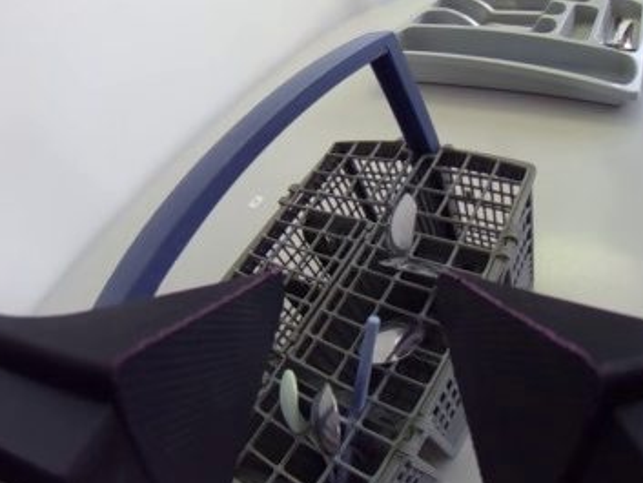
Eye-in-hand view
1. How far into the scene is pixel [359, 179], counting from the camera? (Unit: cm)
around 25.8 centimetres
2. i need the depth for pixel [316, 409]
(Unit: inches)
around 6.4 inches
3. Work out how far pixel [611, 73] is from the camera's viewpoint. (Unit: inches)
around 14.8 inches
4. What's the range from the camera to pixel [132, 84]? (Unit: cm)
around 59.9 centimetres
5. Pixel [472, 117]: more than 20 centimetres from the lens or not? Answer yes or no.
yes
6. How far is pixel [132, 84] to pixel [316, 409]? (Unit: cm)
around 62.6 centimetres
